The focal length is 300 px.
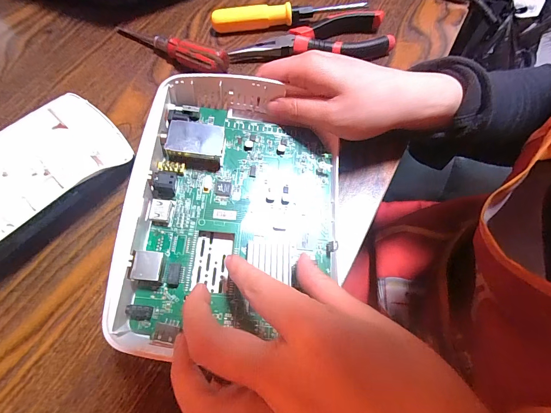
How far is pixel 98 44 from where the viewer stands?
0.316 meters

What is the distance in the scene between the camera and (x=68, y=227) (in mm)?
233

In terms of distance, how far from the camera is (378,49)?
291 millimetres

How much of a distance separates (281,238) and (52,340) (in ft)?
0.537

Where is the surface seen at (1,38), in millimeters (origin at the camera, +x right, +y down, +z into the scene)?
(-292, -180, 325)

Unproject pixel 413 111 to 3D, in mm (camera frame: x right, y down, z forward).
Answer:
(95, -65, 208)

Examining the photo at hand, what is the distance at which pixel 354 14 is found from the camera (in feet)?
0.991

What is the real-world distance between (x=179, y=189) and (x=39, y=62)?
0.801ft

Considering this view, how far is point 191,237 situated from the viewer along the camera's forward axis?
0.648 feet

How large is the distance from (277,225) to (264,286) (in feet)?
0.223

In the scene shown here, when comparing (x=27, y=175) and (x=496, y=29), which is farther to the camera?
(x=496, y=29)

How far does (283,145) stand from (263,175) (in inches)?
1.14

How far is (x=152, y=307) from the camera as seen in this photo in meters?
0.180

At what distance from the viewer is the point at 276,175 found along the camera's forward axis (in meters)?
0.220

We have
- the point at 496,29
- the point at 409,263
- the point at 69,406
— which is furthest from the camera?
the point at 496,29

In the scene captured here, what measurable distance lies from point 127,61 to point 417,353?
0.345 metres

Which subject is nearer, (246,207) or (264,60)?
(246,207)

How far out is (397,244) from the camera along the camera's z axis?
0.397 m

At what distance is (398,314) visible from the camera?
355mm

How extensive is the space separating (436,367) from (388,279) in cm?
25.0

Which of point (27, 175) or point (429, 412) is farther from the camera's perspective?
point (27, 175)

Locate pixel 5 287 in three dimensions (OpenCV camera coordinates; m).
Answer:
(-0.191, 0.057, 0.215)

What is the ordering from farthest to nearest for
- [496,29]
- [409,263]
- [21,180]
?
[496,29] > [409,263] > [21,180]
